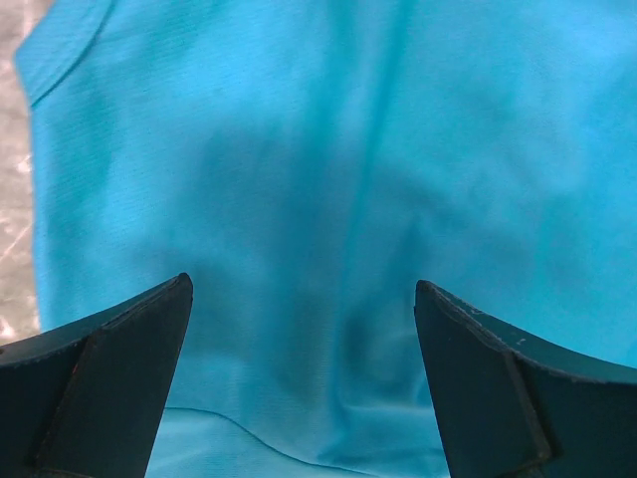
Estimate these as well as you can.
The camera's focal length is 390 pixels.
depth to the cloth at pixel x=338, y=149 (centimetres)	15.5
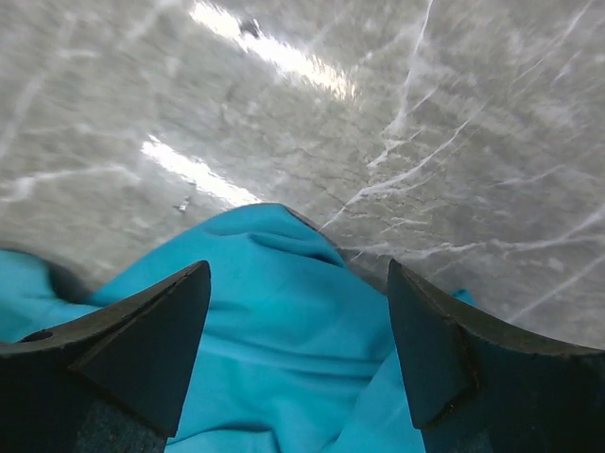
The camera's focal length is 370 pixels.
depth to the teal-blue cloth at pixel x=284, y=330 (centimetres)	21.4
